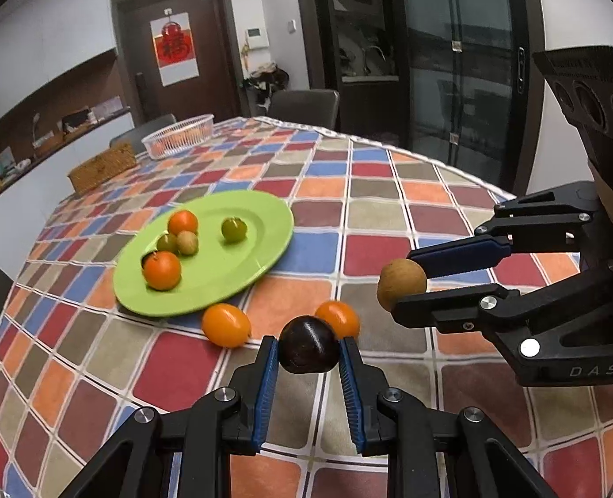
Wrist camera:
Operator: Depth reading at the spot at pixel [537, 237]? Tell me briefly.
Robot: That's 10.6 centimeters.
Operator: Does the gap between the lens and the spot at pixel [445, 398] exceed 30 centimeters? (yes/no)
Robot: no
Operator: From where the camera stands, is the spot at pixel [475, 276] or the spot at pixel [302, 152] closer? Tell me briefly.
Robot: The spot at pixel [475, 276], it seems.
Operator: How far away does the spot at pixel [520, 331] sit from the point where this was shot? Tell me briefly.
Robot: The depth is 7.3 centimeters.
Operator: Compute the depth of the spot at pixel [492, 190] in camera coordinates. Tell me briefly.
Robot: It's 35.3 centimeters away.
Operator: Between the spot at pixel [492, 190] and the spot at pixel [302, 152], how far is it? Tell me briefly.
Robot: Somewhere around 37.2 centimeters.
